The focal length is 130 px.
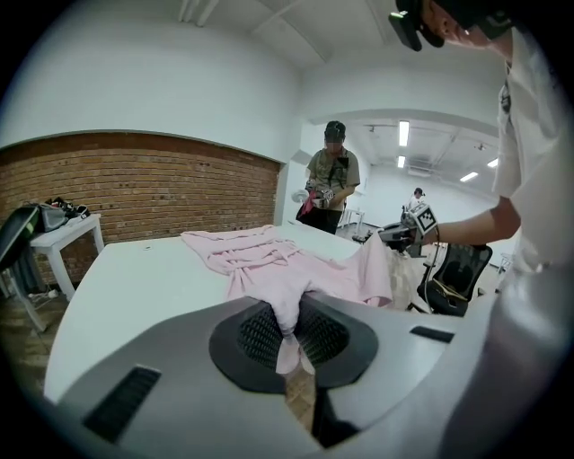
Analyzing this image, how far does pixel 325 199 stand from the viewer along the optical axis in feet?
3.641

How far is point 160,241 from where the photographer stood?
0.436 meters

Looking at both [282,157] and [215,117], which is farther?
[282,157]

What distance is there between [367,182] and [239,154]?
20.292 ft

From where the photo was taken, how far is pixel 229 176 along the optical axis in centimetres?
146.1

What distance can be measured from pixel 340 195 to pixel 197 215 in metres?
1.471

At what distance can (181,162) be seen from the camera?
1038 mm

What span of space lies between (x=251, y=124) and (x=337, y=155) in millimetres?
1059

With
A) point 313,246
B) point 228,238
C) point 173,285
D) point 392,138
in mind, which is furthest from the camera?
point 392,138

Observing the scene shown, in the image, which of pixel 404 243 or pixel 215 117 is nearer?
pixel 404 243

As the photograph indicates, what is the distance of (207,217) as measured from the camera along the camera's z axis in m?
1.417

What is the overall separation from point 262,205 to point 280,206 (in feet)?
0.927

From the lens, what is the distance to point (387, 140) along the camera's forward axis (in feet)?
10.508

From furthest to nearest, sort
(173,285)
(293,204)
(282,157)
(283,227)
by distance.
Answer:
(293,204), (282,157), (283,227), (173,285)

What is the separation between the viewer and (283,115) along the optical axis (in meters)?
1.558

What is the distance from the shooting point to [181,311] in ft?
0.692

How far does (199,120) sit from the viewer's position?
922 mm

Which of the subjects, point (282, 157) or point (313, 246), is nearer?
point (313, 246)

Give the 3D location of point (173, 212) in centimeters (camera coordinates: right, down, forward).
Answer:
(-113.6, -16.3, 112.4)

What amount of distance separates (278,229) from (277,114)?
1683 millimetres

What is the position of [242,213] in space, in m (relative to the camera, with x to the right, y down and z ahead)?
(-0.587, -0.215, 1.751)

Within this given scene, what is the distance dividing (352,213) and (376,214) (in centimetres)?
146.5

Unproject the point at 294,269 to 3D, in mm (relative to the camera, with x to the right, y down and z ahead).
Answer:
(23, 130, 426)
